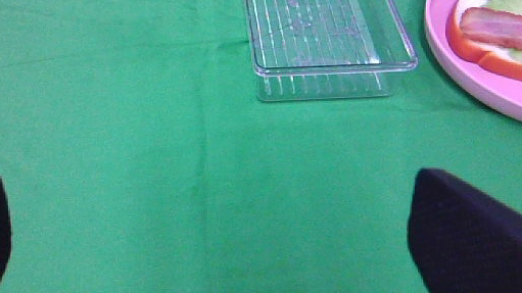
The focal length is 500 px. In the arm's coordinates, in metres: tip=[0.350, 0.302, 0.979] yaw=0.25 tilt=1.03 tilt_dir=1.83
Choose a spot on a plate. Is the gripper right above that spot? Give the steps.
Plate: pixel (513, 97)
Spot straight below the gripper: below the image
Error right in the image ≈ 0.266 m
Error up in the image ≈ 0.204 m
Image right, in the arm's axes = (cos(yaw), sin(yaw)) = (cos(0.25), sin(0.25)) = (0.969, 0.247)
Image up, in the arm's axes = (-sin(yaw), cos(yaw)) = (-0.247, 0.969)
Move = error right × image right + error up × image up = 0.266 × (0.969, 0.247) + 0.204 × (-0.247, 0.969) = (0.207, 0.263) m
New position = tip + move = (0.350, 0.302) + (0.207, 0.263) = (0.557, 0.565) m
Distance to move = √(0.207² + 0.263²) = 0.335 m
Lined up (within 0.02 m)? 0.335 ≥ 0.02, so no
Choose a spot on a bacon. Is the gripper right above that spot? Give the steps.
Bacon: pixel (500, 28)
Spot straight below the gripper: below the image
Error right in the image ≈ 0.254 m
Error up in the image ≈ 0.252 m
Image right, in the arm's axes = (cos(yaw), sin(yaw)) = (cos(0.25), sin(0.25)) = (0.969, 0.247)
Image up, in the arm's axes = (-sin(yaw), cos(yaw)) = (-0.247, 0.969)
Move = error right × image right + error up × image up = 0.254 × (0.969, 0.247) + 0.252 × (-0.247, 0.969) = (0.184, 0.307) m
New position = tip + move = (0.350, 0.302) + (0.184, 0.307) = (0.534, 0.609) m
Distance to move = √(0.184² + 0.307²) = 0.358 m
Lined up (within 0.02 m)? 0.358 ≥ 0.02, so no
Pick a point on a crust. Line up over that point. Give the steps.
Crust: pixel (463, 46)
Spot straight below the gripper: below the image
Error right in the image ≈ 0.235 m
Error up in the image ≈ 0.255 m
Image right, in the arm's axes = (cos(yaw), sin(yaw)) = (cos(0.25), sin(0.25)) = (0.969, 0.247)
Image up, in the arm's axes = (-sin(yaw), cos(yaw)) = (-0.247, 0.969)
Move = error right × image right + error up × image up = 0.235 × (0.969, 0.247) + 0.255 × (-0.247, 0.969) = (0.165, 0.305) m
New position = tip + move = (0.350, 0.302) + (0.165, 0.305) = (0.515, 0.607) m
Distance to move = √(0.165² + 0.305²) = 0.347 m
Lined up to begin with (within 0.02 m)? 0.347 ≥ 0.02, so no
